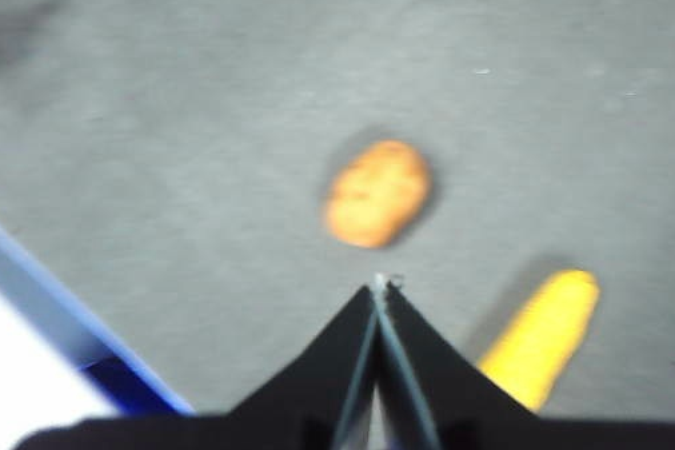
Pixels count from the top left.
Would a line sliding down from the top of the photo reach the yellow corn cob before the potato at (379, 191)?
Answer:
no
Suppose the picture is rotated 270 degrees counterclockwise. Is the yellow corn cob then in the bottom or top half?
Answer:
bottom
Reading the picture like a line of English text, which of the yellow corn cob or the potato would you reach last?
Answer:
the yellow corn cob
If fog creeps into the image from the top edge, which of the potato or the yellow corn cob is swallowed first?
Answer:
the potato
